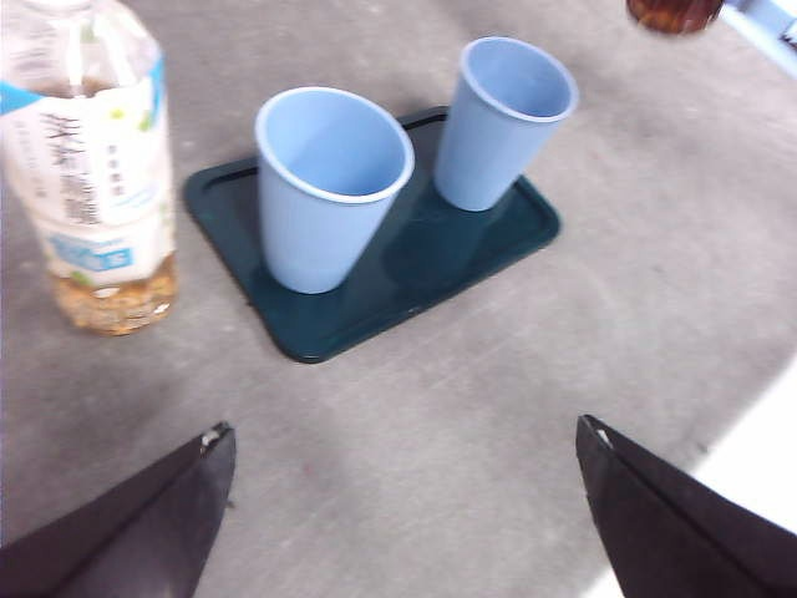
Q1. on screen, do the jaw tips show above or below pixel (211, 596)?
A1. The jaw tips appear above pixel (211, 596) in the image.

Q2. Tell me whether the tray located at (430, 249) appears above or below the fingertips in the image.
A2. In the image, the tray located at (430, 249) is above the fingertips.

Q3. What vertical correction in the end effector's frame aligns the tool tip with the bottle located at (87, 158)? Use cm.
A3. Shift 4.6 centimeters up.

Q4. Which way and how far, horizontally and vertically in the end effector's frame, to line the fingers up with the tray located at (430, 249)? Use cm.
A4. You'd move 1.6 centimeters right and 4.3 centimeters down.

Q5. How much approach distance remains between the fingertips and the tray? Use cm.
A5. Estimated 31.0 centimeters.

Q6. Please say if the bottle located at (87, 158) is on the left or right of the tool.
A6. From what I can see, left.

